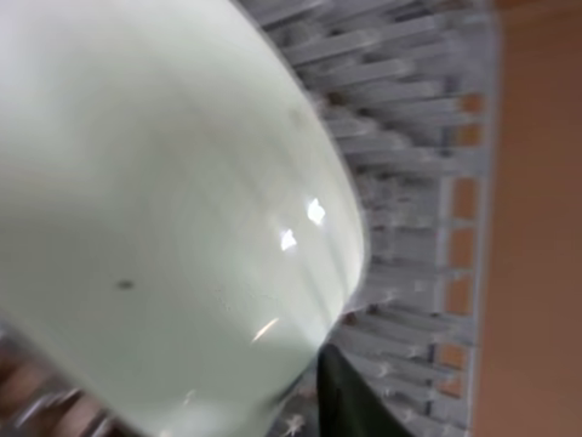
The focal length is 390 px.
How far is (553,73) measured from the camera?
573 millimetres

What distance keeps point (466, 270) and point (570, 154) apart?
0.26 metres

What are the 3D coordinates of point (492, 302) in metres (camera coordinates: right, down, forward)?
(0.305, 0.127, 0.605)

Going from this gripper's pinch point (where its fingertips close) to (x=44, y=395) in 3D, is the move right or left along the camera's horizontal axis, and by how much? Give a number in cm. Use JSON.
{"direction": "left", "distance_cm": 11.1}

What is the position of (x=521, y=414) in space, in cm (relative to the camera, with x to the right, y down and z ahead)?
(32.9, 28.0, 57.1)

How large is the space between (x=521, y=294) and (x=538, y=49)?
0.36m

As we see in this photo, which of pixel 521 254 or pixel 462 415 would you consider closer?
pixel 462 415

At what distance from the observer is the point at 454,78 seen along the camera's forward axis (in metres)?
0.46

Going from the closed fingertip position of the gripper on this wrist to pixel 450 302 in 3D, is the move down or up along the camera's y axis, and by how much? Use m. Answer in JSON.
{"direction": "down", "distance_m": 0.064}

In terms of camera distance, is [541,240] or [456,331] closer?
[456,331]

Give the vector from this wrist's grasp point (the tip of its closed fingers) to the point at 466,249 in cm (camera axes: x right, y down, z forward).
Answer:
(20.4, 0.1, 36.2)

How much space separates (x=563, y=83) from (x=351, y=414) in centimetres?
66.5

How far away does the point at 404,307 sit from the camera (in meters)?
0.46

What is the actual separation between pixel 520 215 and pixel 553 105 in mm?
163

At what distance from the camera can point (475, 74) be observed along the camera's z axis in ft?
1.48

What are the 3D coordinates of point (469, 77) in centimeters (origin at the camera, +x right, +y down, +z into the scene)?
(20.4, -16.2, 45.5)

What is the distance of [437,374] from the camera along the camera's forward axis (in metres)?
0.45

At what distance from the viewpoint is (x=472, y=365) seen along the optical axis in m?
0.46

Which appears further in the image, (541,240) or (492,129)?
(541,240)

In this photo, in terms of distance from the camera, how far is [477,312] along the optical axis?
17.81 inches

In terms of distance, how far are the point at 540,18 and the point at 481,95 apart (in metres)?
0.25

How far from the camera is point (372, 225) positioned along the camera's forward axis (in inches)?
16.47

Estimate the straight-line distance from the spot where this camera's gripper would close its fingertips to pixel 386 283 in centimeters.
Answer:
36.5

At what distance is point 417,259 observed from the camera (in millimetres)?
474

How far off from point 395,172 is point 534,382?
383 millimetres
